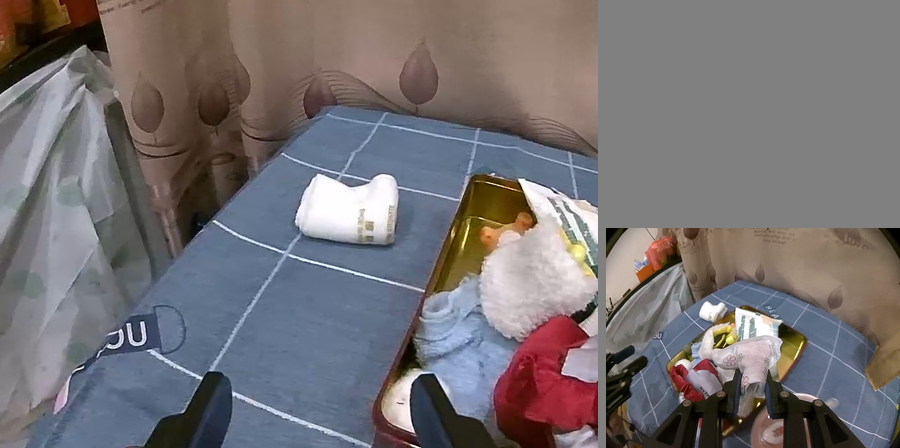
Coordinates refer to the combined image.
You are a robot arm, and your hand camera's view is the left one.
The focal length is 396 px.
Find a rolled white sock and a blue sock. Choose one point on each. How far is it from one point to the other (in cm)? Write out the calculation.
Rolled white sock: at (350, 216), depth ≈ 31.6 cm
Blue sock: at (456, 338), depth ≈ 21.1 cm
Offset in the image plane ≈ 9.8 cm
Depth offset = 31.6 - 21.1 = 10.5 cm
Distance = √(offset in the image plane² + depth offset²) = √(9.8² + 10.5²) = 14.4 cm
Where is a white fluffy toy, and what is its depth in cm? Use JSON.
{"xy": [533, 287], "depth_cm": 18.8}
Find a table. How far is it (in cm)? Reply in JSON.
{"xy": [262, 319], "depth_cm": 27.9}
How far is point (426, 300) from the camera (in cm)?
22.2
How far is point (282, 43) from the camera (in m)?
0.46
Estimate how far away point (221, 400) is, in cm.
10.3
